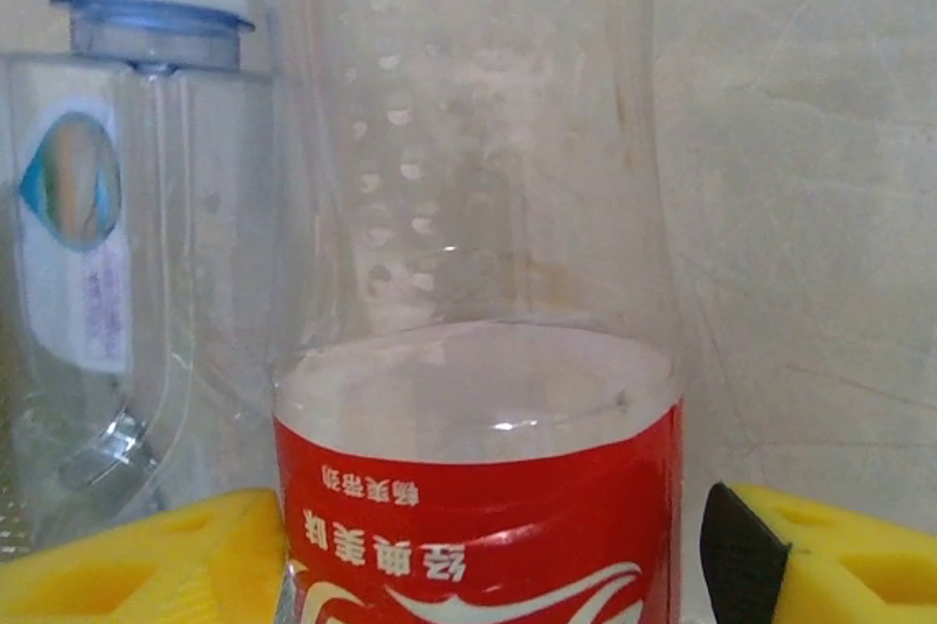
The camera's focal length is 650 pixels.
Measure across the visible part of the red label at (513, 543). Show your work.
True size ≈ 5.2 cm
Opposite edges: (292, 555), (675, 536)
Apparent size = √((675 - 292)² + (555 - 536)²) = 383 px
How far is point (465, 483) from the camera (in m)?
0.07
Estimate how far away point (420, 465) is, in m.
0.07
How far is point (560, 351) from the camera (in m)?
0.09
